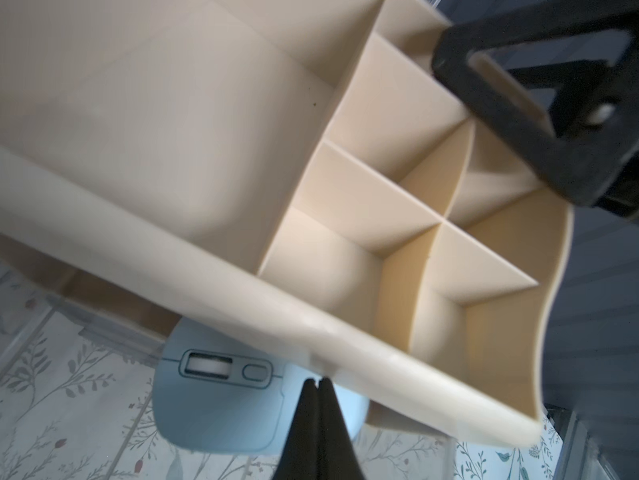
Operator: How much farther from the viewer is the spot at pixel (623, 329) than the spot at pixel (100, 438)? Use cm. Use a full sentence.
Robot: In this image, the spot at pixel (623, 329) is behind the spot at pixel (100, 438) by roughly 15.2cm.
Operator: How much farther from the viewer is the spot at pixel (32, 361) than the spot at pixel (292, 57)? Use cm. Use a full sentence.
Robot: In this image, the spot at pixel (32, 361) is behind the spot at pixel (292, 57) by roughly 7.7cm.
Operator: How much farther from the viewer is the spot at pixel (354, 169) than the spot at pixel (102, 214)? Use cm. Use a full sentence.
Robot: In this image, the spot at pixel (354, 169) is behind the spot at pixel (102, 214) by roughly 3.0cm.
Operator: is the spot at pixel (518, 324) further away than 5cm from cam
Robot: yes
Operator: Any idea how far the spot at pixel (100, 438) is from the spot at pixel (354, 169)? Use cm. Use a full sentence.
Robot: The direct distance between the spot at pixel (100, 438) and the spot at pixel (354, 169) works out to 29.4cm.
